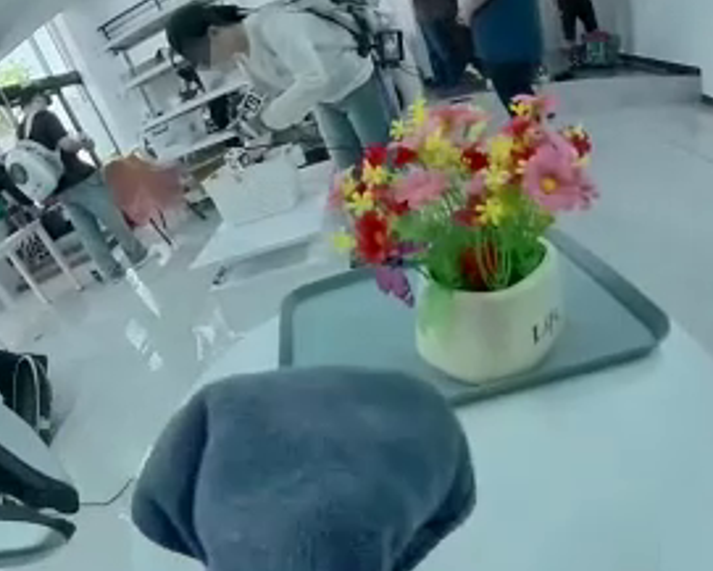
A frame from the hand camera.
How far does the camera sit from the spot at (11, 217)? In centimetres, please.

The camera is 353.8 cm from the spot at (11, 217).

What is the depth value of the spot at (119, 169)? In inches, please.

Approximately 108.7 in.

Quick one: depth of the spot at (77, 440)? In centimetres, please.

Approximately 132.9 cm.

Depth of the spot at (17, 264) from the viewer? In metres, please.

Estimated at 2.850 m.

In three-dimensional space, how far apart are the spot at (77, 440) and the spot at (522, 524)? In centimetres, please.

Roughly 177.1 cm in a straight line.

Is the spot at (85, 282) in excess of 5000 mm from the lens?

nope

